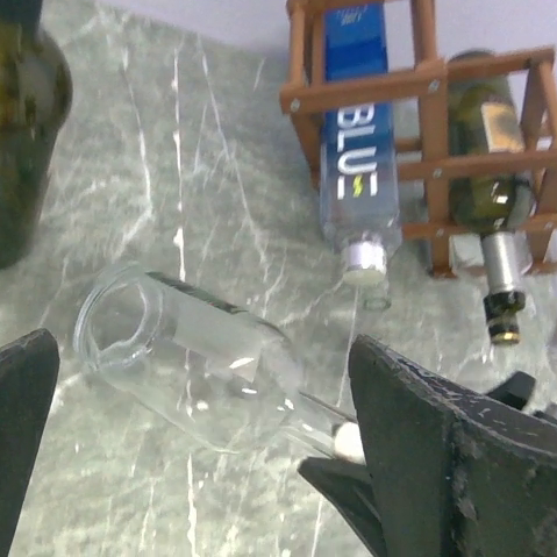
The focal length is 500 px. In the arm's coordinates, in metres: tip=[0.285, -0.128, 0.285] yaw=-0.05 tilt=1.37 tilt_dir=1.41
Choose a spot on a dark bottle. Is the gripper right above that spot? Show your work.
Dark bottle: pixel (492, 173)
Going straight down, the gripper lands at: (42, 449)
Gap right in the picture ≈ 0.320 m
Gap up in the picture ≈ 0.237 m
Picture right, in the arm's axes = (cos(yaw), sin(yaw)) = (cos(-0.05), sin(-0.05)) = (0.999, -0.050)
Picture up, in the arm's axes = (-sin(yaw), cos(yaw)) = (0.050, 0.999)
Move = gap right · picture right + gap up · picture up = 0.320 · (0.999, -0.050) + 0.237 · (0.050, 0.999) = (0.332, 0.221) m
Target = tip + move = (0.285, -0.128) + (0.332, 0.221) = (0.617, 0.093) m
Distance to move = √(0.332² + 0.221²) = 0.399 m
Lined up (within 0.02 m)? 0.399 ≥ 0.02, so no
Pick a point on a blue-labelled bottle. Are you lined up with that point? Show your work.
Blue-labelled bottle: pixel (356, 151)
Going straight down, the gripper lands at: (42, 449)
Gap right in the picture ≈ 0.180 m
Gap up in the picture ≈ 0.223 m
Picture right, in the arm's axes = (cos(yaw), sin(yaw)) = (cos(-0.05), sin(-0.05)) = (0.999, -0.050)
Picture up, in the arm's axes = (-sin(yaw), cos(yaw)) = (0.050, 0.999)
Move = gap right · picture right + gap up · picture up = 0.180 · (0.999, -0.050) + 0.223 · (0.050, 0.999) = (0.191, 0.214) m
Target = tip + move = (0.285, -0.128) + (0.191, 0.214) = (0.476, 0.086) m
Distance to move = √(0.191² + 0.214²) = 0.287 m
Lined up (within 0.02 m)? 0.287 ≥ 0.02, so no
